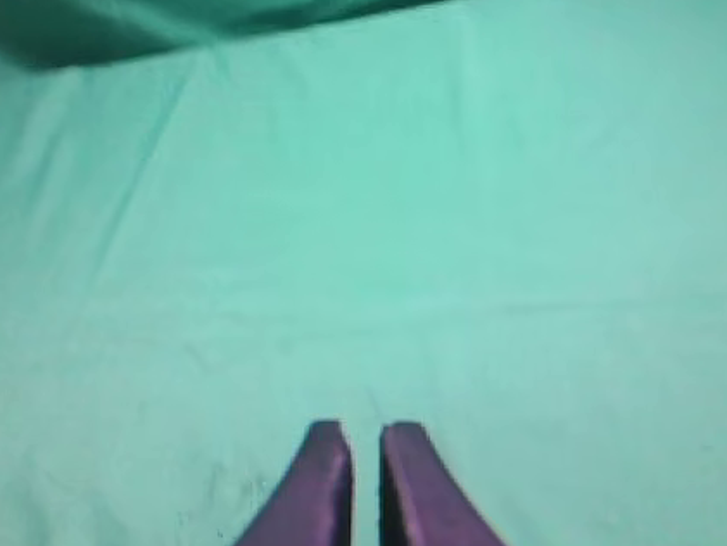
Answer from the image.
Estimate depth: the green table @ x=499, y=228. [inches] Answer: 18.5 in
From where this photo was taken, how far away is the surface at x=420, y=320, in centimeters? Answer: 43.5 cm
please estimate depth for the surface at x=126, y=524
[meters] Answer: 0.389 m
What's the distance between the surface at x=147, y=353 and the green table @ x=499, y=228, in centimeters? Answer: 20.6 cm
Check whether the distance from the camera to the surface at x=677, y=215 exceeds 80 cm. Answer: no
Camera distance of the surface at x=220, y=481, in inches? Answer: 15.5 in
